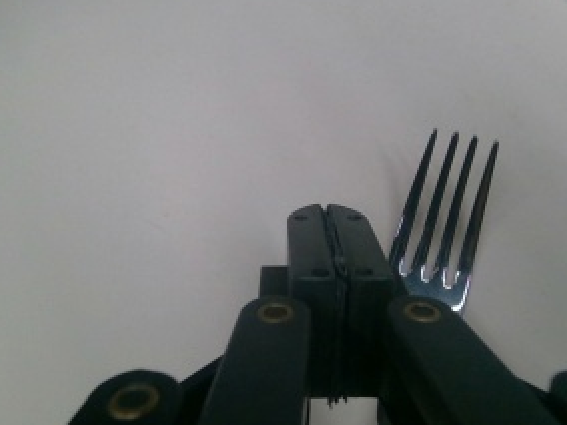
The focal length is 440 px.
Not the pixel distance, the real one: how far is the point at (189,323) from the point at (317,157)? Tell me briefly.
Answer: They're about 70 mm apart.
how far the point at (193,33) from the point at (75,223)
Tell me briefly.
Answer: I'd say 86 mm.
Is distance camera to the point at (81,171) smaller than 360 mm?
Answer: yep
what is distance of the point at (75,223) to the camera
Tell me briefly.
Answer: The camera is 157 mm from the point at (75,223).
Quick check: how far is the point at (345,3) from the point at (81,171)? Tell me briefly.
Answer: Estimated: 118 mm.
